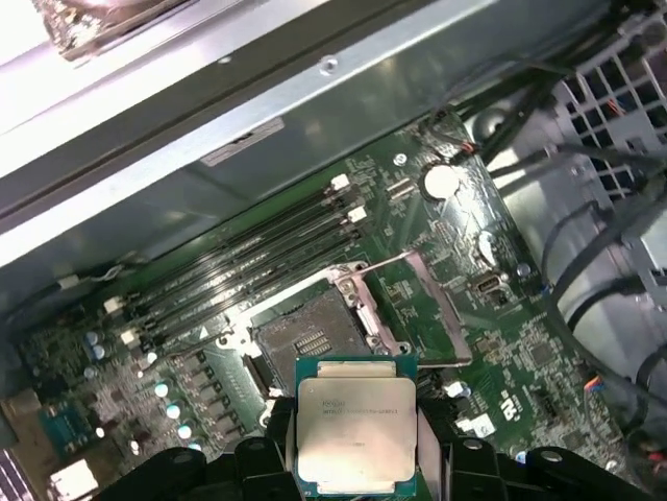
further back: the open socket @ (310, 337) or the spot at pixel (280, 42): The open socket @ (310, 337).
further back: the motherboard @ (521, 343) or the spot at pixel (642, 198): The motherboard @ (521, 343).
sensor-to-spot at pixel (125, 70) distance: 27.0 cm.
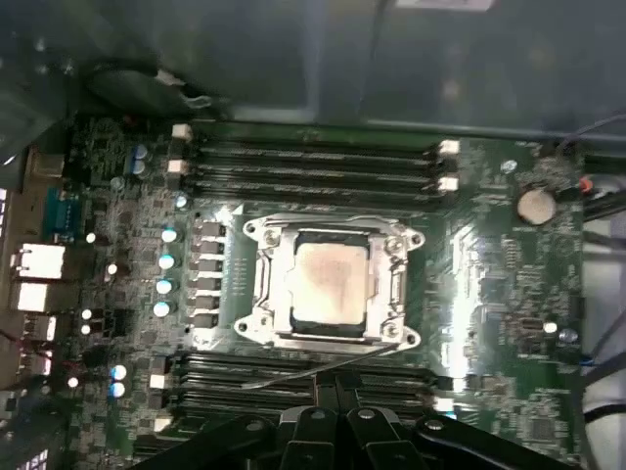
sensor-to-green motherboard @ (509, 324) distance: 21.8 cm.
